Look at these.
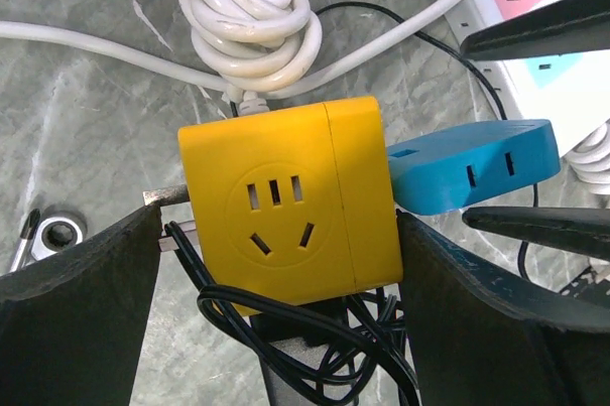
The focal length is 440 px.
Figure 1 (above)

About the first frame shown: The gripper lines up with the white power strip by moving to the right.
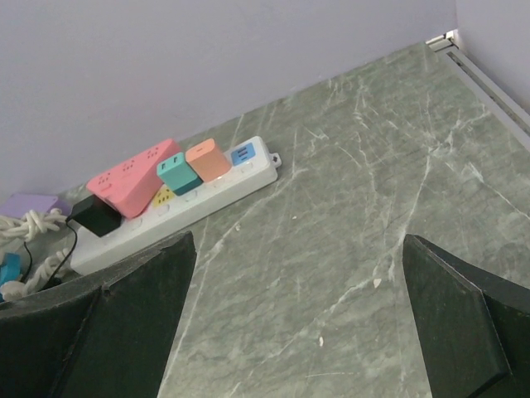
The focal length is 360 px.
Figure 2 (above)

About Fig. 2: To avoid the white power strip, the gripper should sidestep right.
